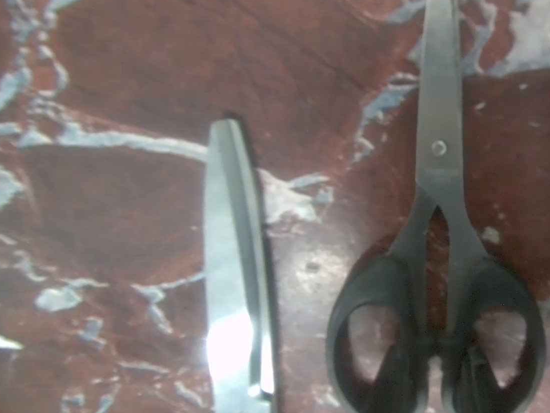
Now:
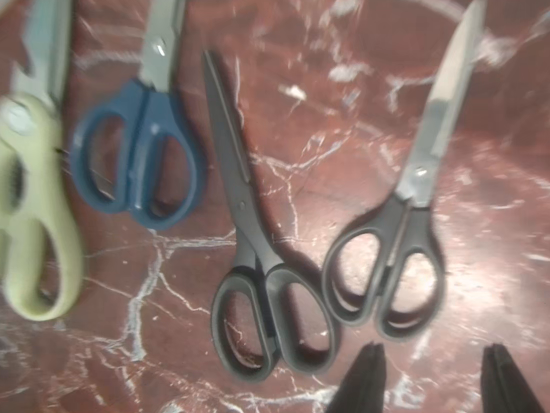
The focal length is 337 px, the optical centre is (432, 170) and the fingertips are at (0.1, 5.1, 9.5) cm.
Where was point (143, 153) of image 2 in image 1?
out of view
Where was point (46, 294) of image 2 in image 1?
out of view
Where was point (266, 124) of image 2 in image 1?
out of view
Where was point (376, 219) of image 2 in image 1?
out of view
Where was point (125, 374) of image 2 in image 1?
out of view
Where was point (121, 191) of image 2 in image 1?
out of view
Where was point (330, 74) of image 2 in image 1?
[40, 303]
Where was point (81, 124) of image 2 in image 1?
out of view
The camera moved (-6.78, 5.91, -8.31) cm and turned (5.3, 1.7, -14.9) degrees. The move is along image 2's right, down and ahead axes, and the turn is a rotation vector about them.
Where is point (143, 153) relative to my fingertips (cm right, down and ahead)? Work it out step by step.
Match in image 1: out of view, so can't triangulate
Estimated depth ~ 17.4 cm
Right of the camera = (x - centre x) * depth / focal length = (143 - 432) * 17.4 / 337 = -14.9 cm
Down from the camera = (y - centre y) * depth / focal length = (153 - 170) * 17.4 / 337 = -0.9 cm
From the fingertips = (right, down, depth) - fingertips = (-14.9, -0.9, 17.4) - (0.1, 5.1, 9.5) = (-15.0, -6.0, 7.9) cm
Would closing now pinch that exact spot? no
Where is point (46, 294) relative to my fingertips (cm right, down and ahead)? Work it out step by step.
Match in image 1: out of view, so can't triangulate
Estimated depth ~ 20.7 cm
Right of the camera ~ -23.7 cm
Down from the camera ~ 7.2 cm
From the fingertips = (right, down, depth) - fingertips = (-23.7, 7.2, 20.7) - (0.1, 5.1, 9.5) = (-23.8, 2.1, 11.2) cm
Would closing now pinch that exact spot? no
